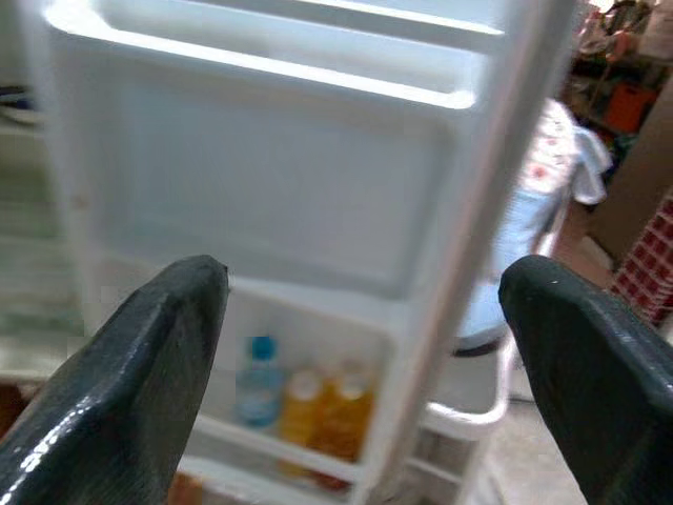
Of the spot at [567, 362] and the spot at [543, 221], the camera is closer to the spot at [567, 362].
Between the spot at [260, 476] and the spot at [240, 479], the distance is 0.029 meters.
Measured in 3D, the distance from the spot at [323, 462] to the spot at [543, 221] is 0.573 meters.
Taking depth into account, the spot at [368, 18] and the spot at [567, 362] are 0.268 meters apart.
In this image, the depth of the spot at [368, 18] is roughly 0.279 meters.
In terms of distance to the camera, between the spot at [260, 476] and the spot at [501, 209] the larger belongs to the spot at [260, 476].
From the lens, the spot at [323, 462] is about 0.529 meters away.
